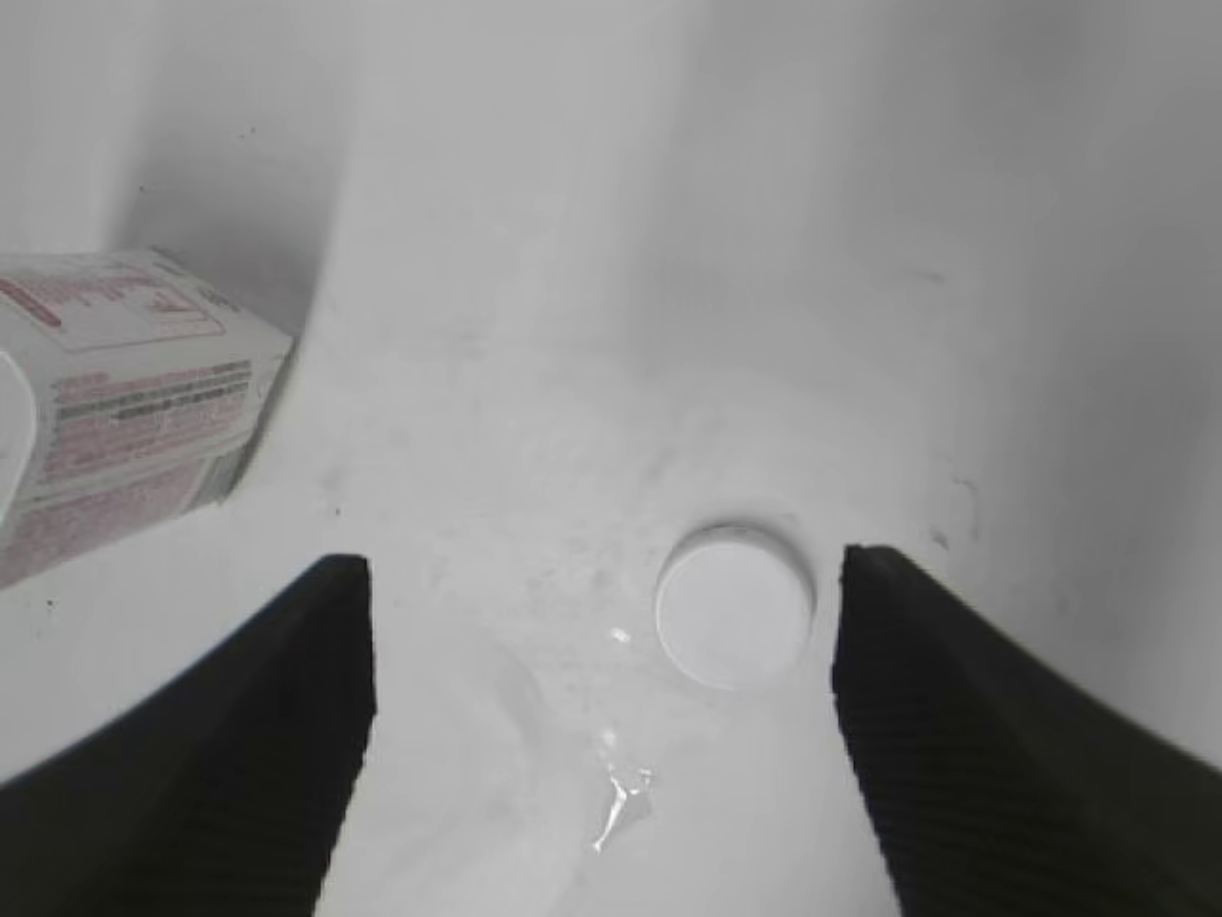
> Where in the image can you see the cap?
(x=734, y=604)
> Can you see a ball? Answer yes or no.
no
